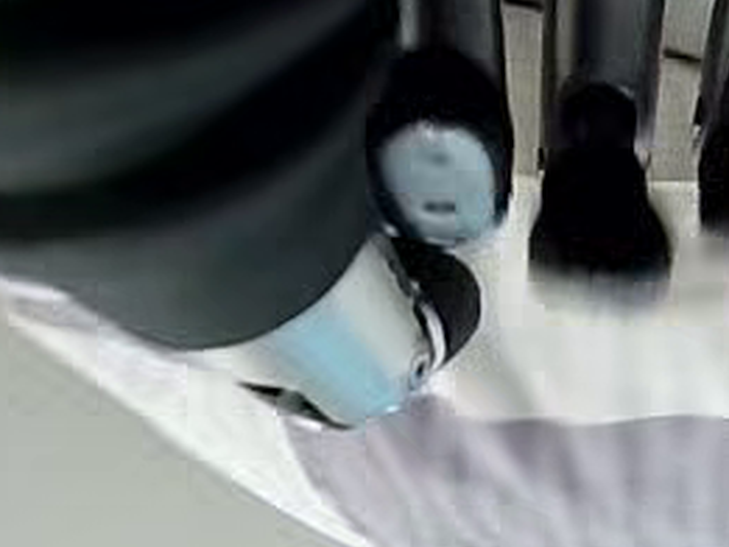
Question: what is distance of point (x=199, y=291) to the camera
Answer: 8.0 cm.

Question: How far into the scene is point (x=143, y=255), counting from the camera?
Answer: 7.1 cm.

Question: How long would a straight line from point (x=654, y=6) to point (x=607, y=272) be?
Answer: 3.7 cm.

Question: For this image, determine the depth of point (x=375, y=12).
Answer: 6.7 cm.

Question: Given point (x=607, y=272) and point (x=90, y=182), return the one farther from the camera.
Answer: Point (x=607, y=272).

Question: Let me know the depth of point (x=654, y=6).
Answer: 11.0 cm.

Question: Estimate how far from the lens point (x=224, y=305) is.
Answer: 8.4 cm.

